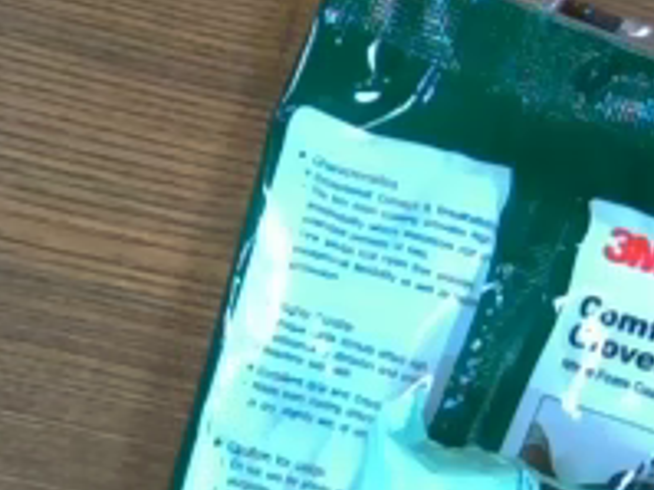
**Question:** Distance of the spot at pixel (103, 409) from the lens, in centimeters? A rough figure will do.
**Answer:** 24

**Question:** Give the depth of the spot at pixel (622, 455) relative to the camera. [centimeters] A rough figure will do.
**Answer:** 26

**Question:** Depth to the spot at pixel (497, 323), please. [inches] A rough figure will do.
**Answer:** 10

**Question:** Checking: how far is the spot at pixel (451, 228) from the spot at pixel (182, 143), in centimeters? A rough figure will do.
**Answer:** 6

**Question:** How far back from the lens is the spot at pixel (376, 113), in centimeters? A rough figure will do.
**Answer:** 25

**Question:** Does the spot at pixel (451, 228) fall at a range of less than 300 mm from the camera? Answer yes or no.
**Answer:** yes

